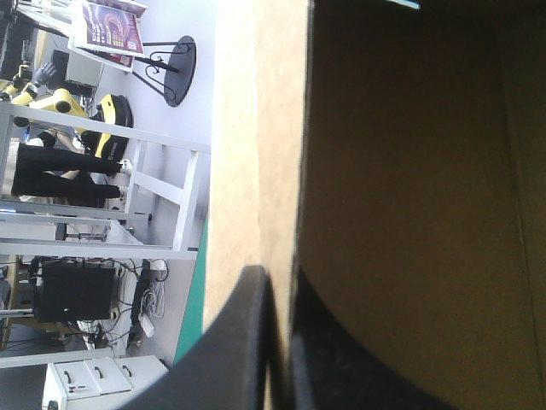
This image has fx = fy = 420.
Looking at this photo, what's the depth of point (81, 24) (feet)? Digits only.
9.4

Going by depth from the camera, is point (154, 108) the nearer one relative to point (147, 369)? Answer yes or no.
no

quick q: point (186, 68) under 20 ft from the cam? Answer yes or no.
yes

